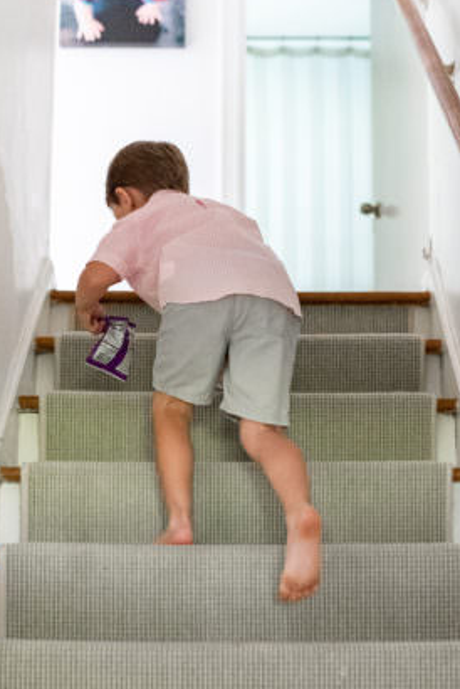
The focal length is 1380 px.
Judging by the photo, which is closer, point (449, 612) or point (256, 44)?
point (449, 612)

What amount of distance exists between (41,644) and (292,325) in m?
0.88

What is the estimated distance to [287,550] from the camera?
7.33 ft

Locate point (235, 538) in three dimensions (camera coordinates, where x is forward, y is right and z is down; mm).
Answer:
(2550, 11, 361)

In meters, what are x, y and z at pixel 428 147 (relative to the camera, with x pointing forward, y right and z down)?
(3.52, 0.50, -0.49)

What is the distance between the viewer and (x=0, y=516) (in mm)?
2574

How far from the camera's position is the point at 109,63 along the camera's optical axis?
16.0 feet

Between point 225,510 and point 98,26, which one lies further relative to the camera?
point 98,26

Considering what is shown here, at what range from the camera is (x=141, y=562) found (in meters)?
2.30

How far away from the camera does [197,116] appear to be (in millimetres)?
4855

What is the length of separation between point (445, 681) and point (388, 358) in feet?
3.66

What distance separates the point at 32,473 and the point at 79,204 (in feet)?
7.55

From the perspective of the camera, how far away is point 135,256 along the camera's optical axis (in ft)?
9.11

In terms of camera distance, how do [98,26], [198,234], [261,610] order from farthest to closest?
[98,26], [198,234], [261,610]

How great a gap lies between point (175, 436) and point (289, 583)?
0.46m

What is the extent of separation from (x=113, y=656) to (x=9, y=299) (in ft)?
3.45

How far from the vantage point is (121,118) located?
4.85 metres

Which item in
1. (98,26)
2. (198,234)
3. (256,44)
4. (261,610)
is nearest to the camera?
(261,610)

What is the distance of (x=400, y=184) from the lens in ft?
14.4

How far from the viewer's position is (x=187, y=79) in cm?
488

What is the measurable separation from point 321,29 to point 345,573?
16.0ft

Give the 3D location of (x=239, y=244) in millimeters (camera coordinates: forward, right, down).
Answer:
(2681, 18, -191)

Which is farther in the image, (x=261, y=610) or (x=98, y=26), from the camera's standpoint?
(x=98, y=26)
